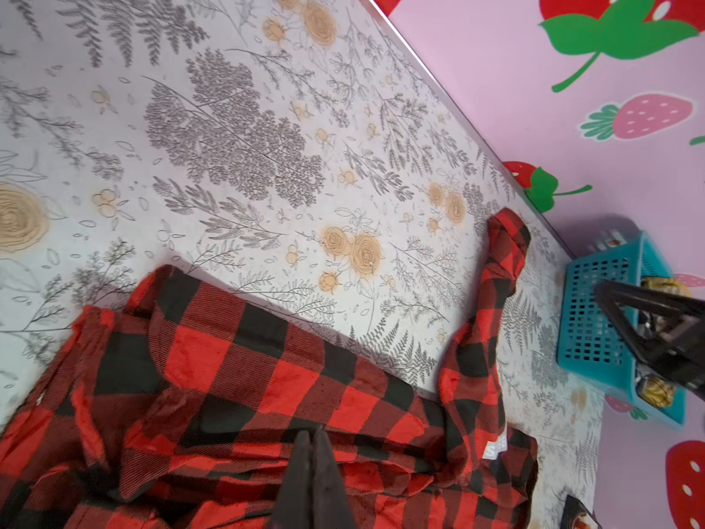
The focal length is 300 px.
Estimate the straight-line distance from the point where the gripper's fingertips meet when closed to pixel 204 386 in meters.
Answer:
0.155

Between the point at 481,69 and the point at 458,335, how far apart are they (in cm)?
30.8

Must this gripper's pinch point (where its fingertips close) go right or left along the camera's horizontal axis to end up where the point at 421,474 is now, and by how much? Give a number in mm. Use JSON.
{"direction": "right", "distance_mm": 87}

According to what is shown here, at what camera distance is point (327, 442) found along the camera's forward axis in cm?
9.9

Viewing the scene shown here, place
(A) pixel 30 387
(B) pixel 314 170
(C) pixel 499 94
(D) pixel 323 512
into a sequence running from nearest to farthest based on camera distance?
1. (D) pixel 323 512
2. (A) pixel 30 387
3. (B) pixel 314 170
4. (C) pixel 499 94

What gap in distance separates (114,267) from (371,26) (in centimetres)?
35.2

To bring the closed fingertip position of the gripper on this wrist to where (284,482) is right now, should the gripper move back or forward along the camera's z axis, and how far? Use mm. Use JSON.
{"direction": "back", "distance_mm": 26}

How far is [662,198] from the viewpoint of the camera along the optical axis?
528 mm

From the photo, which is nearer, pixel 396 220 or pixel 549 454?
pixel 396 220

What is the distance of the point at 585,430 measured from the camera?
63.2 cm

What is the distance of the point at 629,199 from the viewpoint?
0.540 metres

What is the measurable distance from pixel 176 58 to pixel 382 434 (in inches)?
14.48

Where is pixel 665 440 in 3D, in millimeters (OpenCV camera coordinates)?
(619, 330, 666)

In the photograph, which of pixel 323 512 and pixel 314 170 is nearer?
pixel 323 512

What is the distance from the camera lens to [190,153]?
220mm

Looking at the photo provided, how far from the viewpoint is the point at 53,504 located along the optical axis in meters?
0.152

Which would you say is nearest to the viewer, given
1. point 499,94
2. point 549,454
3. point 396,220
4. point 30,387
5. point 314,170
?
point 30,387

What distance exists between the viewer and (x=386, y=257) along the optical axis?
339mm

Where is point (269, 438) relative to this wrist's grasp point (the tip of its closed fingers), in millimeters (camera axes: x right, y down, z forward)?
(-56, 80, 141)

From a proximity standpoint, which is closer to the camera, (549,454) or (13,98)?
(13,98)

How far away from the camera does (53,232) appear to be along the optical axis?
166mm

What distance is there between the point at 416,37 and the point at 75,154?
14.26 inches

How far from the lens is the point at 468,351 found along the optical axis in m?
0.383

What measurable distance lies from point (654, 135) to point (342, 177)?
0.418 m

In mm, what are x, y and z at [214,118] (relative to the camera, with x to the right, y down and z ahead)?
(-114, -111, 233)

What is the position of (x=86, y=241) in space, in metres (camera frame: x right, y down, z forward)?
(-0.177, -0.014, 0.176)

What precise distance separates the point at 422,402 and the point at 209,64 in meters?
0.373
